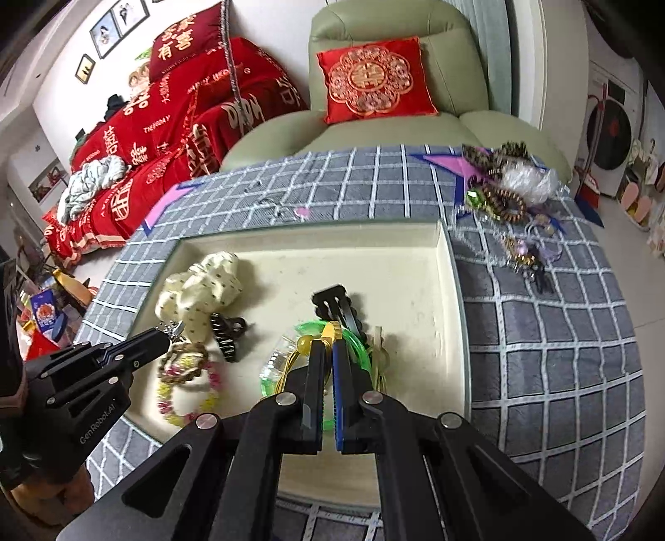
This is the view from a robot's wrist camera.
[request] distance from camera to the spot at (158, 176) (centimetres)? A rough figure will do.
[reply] roughly 94 centimetres
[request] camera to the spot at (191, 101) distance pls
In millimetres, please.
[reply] roughly 735 millimetres
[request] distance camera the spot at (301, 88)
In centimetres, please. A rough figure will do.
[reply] roughly 123 centimetres
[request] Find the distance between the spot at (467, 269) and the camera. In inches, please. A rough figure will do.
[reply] roughly 8 inches
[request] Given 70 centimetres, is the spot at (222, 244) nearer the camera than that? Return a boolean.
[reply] true
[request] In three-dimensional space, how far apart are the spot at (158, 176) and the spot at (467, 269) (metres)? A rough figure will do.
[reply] roughly 1.27 metres
